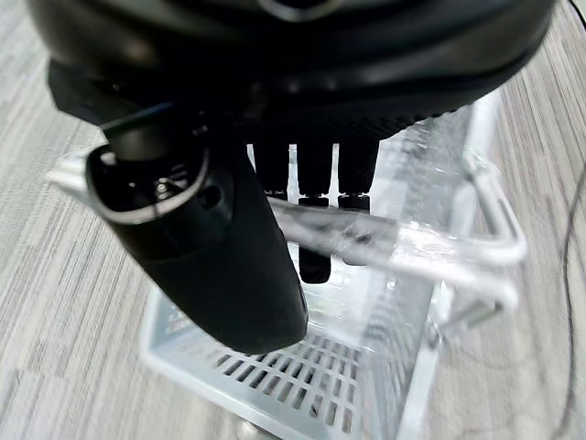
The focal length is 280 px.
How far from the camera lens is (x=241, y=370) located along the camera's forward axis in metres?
0.30

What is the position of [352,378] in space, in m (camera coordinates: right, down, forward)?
(0.075, 0.185, 0.343)

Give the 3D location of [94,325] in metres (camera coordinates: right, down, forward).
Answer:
(-0.508, 0.250, 0.712)

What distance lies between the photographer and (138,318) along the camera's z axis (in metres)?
0.70

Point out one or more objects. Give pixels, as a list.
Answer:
- pale bar (403, 242)

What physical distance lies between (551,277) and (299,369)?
0.57 m

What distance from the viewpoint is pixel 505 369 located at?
51.2 centimetres

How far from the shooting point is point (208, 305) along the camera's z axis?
70mm

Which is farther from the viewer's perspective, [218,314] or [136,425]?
[136,425]

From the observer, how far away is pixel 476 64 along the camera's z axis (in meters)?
0.06

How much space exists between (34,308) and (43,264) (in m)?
0.13

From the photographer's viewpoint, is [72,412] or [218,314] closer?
[218,314]

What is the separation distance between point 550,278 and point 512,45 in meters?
0.71

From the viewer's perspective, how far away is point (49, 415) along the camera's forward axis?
0.64 meters

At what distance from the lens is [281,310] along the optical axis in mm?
82

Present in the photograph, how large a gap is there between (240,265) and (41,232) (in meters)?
1.11

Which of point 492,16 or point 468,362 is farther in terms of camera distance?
point 468,362

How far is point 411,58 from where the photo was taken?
52 millimetres
